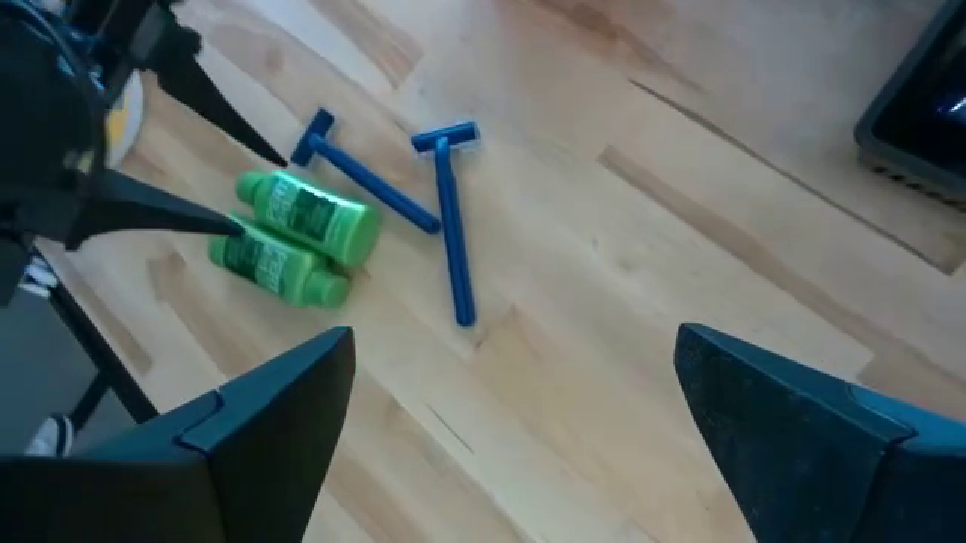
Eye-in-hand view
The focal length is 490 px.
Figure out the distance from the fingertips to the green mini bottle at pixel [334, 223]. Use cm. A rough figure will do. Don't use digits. Twenty centimetres
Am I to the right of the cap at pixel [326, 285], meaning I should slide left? Yes
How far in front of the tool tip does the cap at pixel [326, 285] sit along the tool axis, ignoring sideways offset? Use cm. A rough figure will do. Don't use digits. Seventeen centimetres
